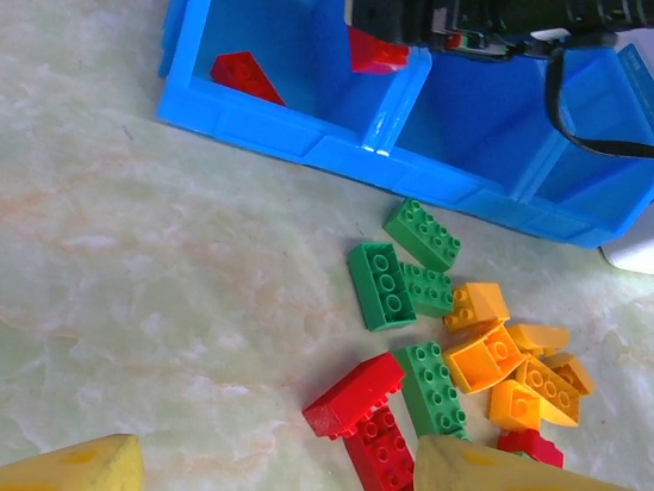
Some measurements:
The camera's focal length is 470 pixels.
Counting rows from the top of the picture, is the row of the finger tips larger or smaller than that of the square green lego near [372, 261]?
Larger.
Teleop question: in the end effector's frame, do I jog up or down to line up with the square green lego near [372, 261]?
Down.
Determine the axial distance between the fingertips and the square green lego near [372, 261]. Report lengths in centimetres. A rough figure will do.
24 centimetres.
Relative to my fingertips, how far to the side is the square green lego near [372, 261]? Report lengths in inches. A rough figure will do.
3 inches to the right.
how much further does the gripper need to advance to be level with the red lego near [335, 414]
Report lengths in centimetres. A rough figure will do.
13 centimetres.
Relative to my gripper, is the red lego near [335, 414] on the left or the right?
Right.
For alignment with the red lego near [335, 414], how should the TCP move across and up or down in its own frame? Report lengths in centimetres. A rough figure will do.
3 centimetres to the right / 13 centimetres down.
